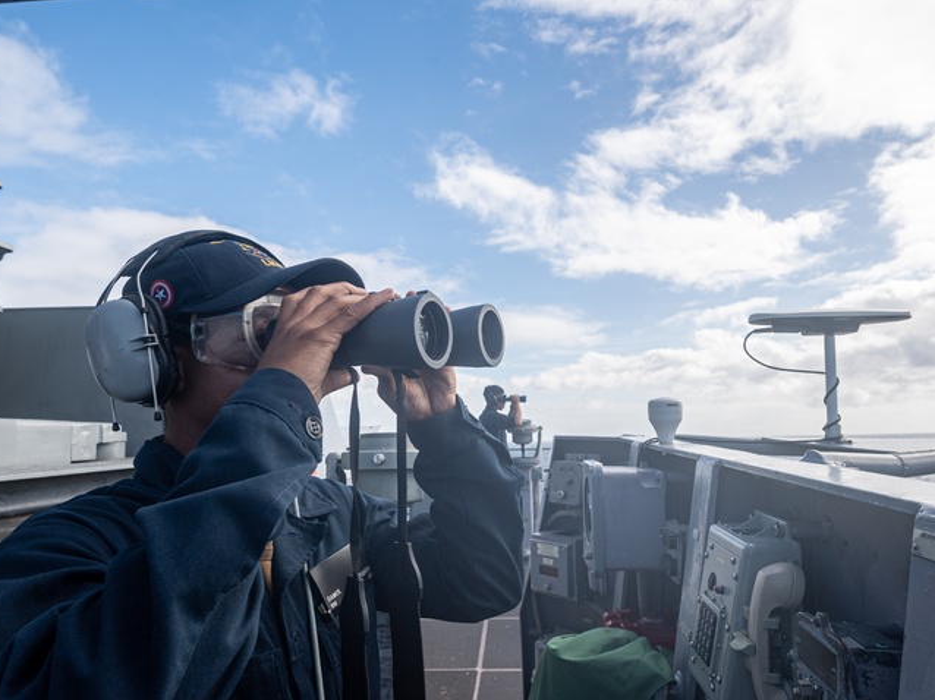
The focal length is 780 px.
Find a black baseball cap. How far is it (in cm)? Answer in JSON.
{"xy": [226, 277], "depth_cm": 84.7}
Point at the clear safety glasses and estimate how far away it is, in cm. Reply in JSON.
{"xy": [235, 334], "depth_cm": 82.0}
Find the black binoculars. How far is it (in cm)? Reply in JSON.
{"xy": [424, 336], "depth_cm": 80.3}
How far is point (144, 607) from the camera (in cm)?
62.0
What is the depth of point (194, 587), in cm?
61.8
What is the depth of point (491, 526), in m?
1.008
